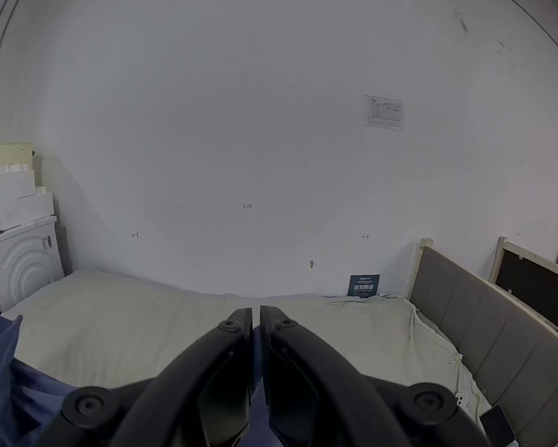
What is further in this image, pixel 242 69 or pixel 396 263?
pixel 396 263

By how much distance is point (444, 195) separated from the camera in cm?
112.3

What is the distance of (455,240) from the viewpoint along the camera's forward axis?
1.186 m

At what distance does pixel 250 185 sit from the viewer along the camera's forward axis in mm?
1096

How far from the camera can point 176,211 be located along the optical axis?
1116 millimetres

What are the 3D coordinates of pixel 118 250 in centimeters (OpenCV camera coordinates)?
(-94.7, 17.8, 115.9)

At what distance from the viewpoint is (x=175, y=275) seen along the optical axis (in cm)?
119.0

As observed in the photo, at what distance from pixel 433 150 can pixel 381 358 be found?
106.2 cm

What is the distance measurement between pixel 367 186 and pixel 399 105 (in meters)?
0.476

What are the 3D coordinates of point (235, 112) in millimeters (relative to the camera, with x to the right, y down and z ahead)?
(-203, -532, 1014)

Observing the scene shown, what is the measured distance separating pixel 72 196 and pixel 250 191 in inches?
46.22

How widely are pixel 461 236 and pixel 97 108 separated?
7.713 feet

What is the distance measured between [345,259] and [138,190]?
1.168 metres

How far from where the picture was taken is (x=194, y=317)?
3.055 feet

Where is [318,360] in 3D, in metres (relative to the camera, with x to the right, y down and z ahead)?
(0.013, 0.044, 0.067)

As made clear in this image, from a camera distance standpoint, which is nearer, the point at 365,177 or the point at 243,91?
the point at 243,91

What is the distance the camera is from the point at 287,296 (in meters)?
1.190

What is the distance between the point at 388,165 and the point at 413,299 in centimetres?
70.9

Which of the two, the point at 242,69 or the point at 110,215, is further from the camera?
the point at 110,215

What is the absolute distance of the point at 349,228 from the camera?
3.784 feet

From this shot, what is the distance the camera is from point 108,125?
99.8 cm
